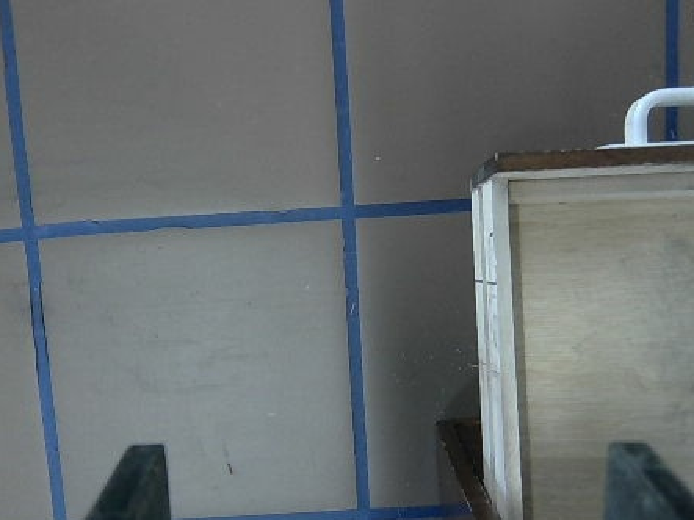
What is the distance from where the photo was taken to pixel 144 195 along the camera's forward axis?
543 millimetres

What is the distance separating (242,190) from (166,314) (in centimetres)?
11.0

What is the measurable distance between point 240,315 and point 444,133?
0.20 m

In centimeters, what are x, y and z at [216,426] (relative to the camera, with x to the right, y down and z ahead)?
(-10.0, 12.9, 56.1)

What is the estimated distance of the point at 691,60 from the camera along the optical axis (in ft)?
1.76

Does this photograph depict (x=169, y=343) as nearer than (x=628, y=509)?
No

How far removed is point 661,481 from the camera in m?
0.12

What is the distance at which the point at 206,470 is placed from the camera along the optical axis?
564 mm

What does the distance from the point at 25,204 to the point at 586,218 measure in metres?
0.40

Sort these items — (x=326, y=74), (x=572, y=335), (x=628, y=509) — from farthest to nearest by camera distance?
(x=326, y=74), (x=572, y=335), (x=628, y=509)

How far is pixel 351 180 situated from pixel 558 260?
172 mm

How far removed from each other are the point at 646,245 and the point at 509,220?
82mm

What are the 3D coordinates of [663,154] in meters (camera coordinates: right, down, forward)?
(0.159, -0.053, 0.371)

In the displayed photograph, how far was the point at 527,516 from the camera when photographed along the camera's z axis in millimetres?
435

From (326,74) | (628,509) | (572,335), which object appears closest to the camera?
(628,509)

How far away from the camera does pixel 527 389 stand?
436 mm

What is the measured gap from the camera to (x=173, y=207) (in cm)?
54.4

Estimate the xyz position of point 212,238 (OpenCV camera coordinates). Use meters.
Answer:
(-0.101, -0.016, 0.547)

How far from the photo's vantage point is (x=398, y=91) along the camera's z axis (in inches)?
21.18

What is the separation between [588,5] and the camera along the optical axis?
53.3 cm

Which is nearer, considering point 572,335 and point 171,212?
point 572,335

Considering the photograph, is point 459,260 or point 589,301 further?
point 459,260

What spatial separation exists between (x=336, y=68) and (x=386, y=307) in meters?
0.18
